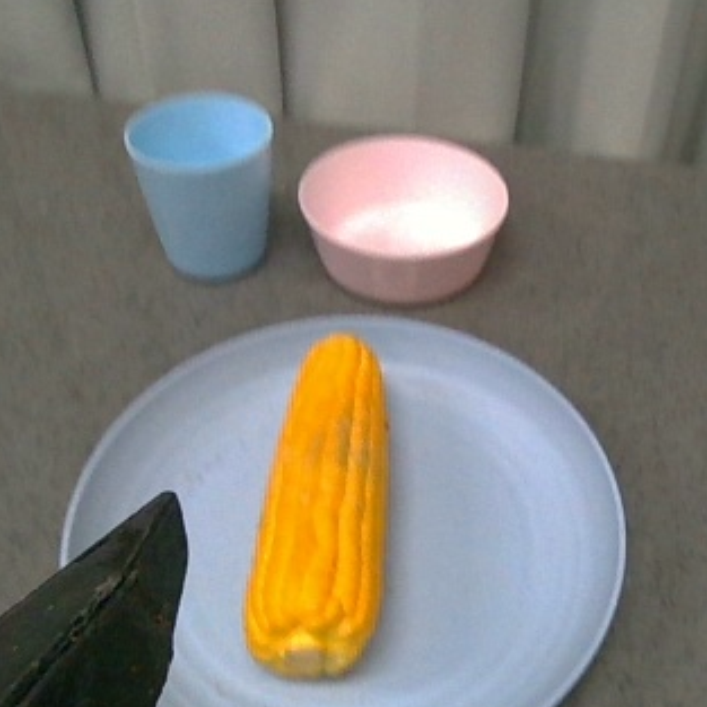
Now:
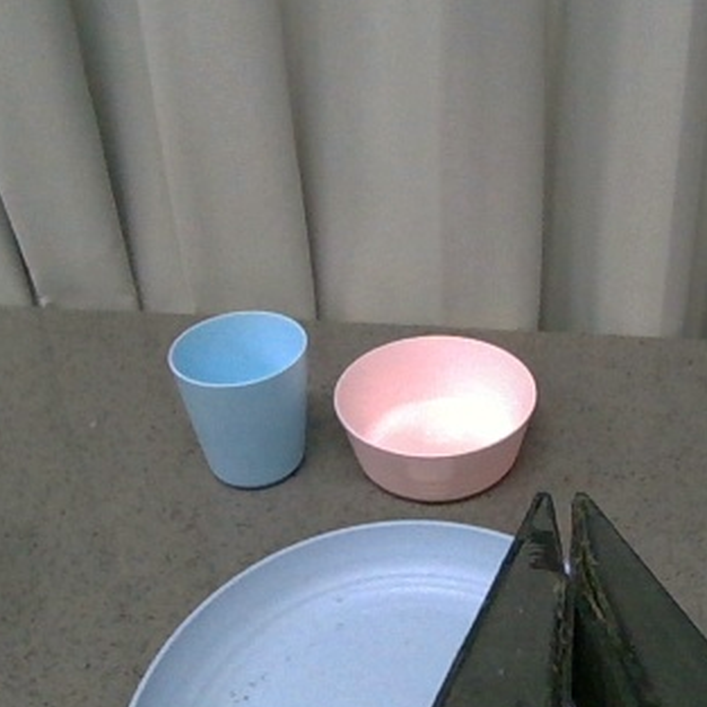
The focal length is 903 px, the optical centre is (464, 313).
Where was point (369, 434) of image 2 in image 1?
[333, 233]
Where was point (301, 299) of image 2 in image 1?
[268, 94]
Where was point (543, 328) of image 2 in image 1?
[518, 142]
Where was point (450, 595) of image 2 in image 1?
[409, 393]
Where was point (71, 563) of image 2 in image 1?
[22, 343]
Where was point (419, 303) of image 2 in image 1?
[391, 107]
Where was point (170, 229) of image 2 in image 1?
[128, 7]
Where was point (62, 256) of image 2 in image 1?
[10, 29]
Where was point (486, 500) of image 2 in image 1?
[450, 306]
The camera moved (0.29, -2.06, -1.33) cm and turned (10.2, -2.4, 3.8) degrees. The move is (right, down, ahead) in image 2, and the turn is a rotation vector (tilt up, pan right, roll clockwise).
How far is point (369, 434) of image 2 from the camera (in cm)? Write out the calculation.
In image 1: (333, 233)
Lens distortion: small
With the camera's turn undone = (333, 233) rotated by (-10.2, 2.4, -3.8) degrees = (372, 402)
Disparity in y = 402 - 434 = -32 px
Pixels from centre = 402 - 313 = 89 px
Depth = (focal length × move down - pixels from centre × move ahead) / disparity = (903 × (-2.06) - 89 × (-1.33)) / (-32) = (-1860.18 - (-118.37)) / (-32) = -1741.81 / (-32) = 54.4 cm
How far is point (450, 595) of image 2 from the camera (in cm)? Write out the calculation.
In image 1: (409, 393)
Lens distortion: small
With the camera's turn undone = (409, 393) rotated by (-10.2, 2.4, -3.8) degrees = (457, 561)
Disparity in y = 561 - 595 = -34 px
Pixels from centre = 561 - 313 = 248 px
Depth = (focal length × move down - pixels from centre × move ahead) / disparity = (903 × (-2.06) - 248 × (-1.33)) / (-34) = (-1860.18 - (-329.84)) / (-34) = -1530.34 / (-34) = 45.0 cm
